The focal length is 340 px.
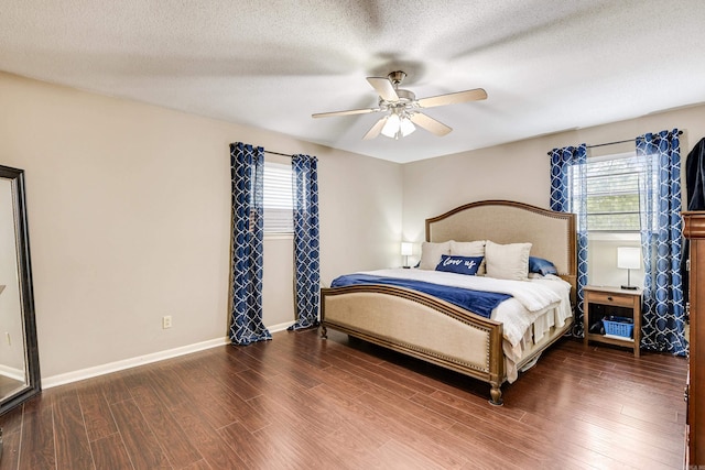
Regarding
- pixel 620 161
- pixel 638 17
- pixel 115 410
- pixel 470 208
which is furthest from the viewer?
pixel 470 208

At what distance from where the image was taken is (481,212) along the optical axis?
15.3 ft

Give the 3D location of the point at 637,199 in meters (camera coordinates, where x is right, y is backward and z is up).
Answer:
(3.00, -3.58, 0.37)

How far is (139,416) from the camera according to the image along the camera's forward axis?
7.36ft

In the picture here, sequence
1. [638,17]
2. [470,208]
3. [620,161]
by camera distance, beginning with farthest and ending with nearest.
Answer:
[470,208], [620,161], [638,17]

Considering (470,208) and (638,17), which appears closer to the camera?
(638,17)

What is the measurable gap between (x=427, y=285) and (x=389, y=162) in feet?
9.83

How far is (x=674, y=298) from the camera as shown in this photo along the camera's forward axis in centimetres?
325

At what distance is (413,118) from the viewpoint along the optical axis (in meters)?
2.80

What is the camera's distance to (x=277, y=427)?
2.12 metres

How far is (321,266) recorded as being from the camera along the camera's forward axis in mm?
4609

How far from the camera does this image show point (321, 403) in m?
2.41

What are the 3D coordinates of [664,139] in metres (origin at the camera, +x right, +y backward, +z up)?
(3.06, -3.32, 0.94)

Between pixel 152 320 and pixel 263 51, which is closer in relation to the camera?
pixel 263 51

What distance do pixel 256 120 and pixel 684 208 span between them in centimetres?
440

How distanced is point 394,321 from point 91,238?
2716 mm

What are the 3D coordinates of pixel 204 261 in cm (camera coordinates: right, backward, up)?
(-155, -355, -28)

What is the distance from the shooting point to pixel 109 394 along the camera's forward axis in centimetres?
254

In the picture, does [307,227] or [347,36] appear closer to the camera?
[347,36]

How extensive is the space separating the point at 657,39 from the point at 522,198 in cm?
244

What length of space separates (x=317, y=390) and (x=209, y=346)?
1.56 meters

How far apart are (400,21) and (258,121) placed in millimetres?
2170

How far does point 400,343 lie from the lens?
10.1 feet
